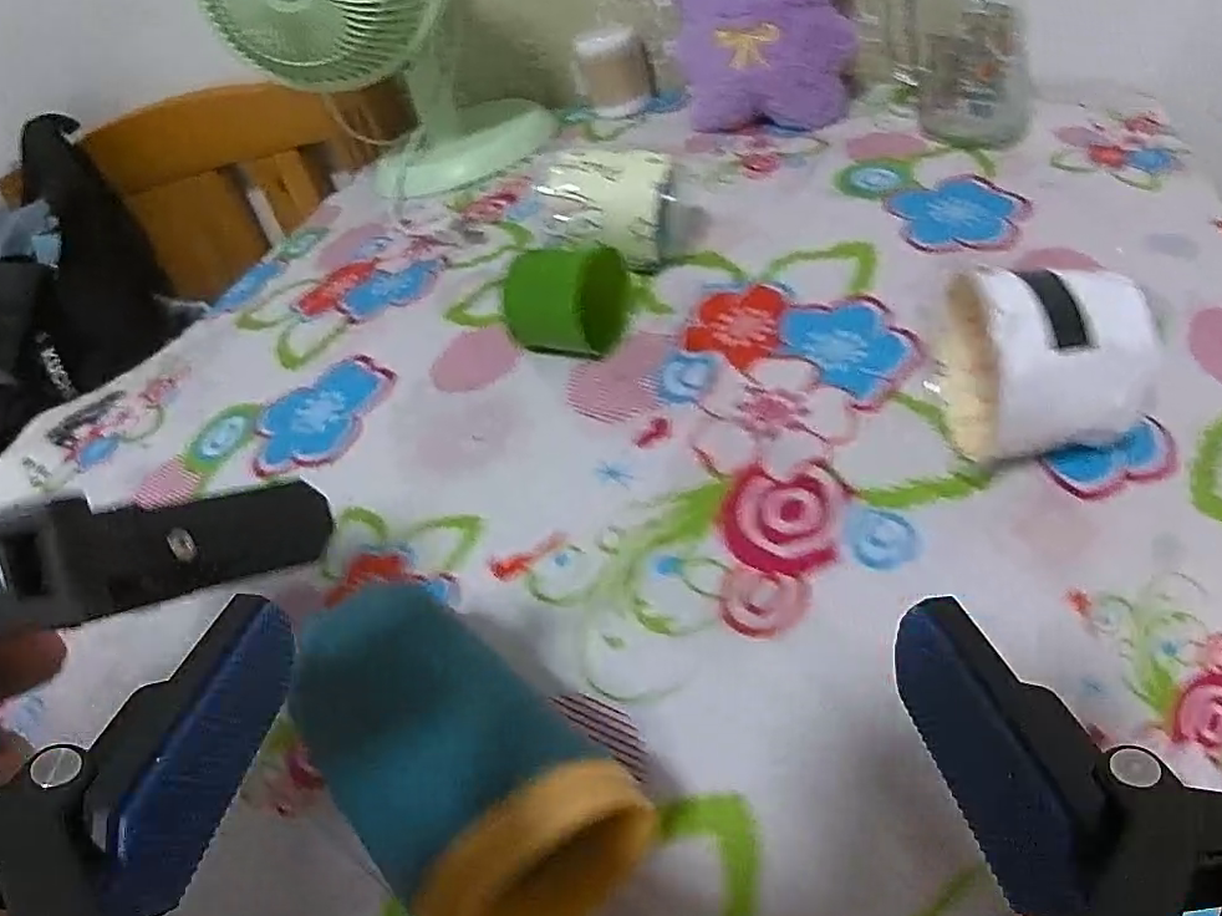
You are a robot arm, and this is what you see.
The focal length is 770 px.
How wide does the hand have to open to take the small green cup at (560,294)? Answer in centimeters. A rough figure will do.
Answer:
6 centimeters.
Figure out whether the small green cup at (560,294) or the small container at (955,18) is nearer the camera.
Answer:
The small green cup.
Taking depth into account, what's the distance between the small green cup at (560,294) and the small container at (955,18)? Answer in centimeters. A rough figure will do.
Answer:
31 centimeters.
